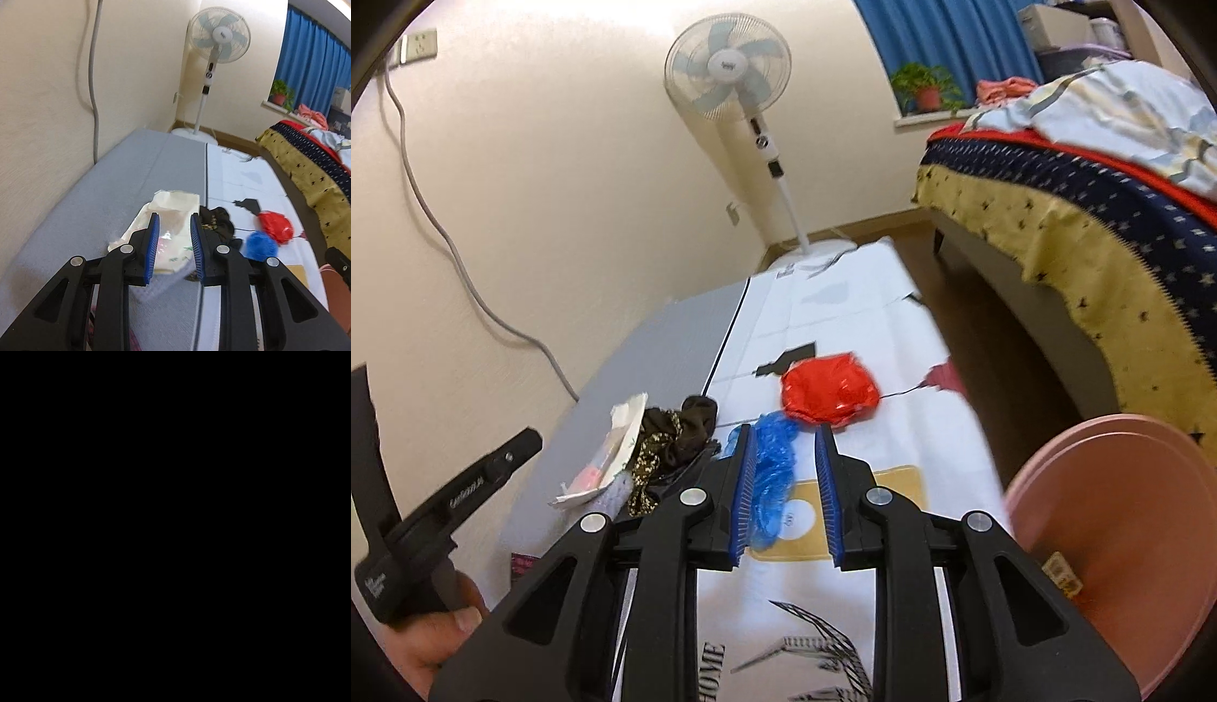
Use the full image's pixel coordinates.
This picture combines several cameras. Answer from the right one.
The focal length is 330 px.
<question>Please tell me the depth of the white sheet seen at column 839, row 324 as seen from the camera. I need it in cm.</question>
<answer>That's 35.4 cm.</answer>
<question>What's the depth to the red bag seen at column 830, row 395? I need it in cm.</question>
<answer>That's 24.1 cm.</answer>
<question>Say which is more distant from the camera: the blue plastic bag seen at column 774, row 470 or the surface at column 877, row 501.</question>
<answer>The blue plastic bag seen at column 774, row 470, it's more distant.</answer>
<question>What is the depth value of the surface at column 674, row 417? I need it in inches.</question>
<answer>It's roughly 11.1 in from the lens.</answer>
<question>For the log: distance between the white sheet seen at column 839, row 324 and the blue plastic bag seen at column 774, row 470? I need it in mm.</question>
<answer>Best guess: 191 mm.</answer>
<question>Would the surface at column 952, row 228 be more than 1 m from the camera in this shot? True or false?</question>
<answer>false</answer>
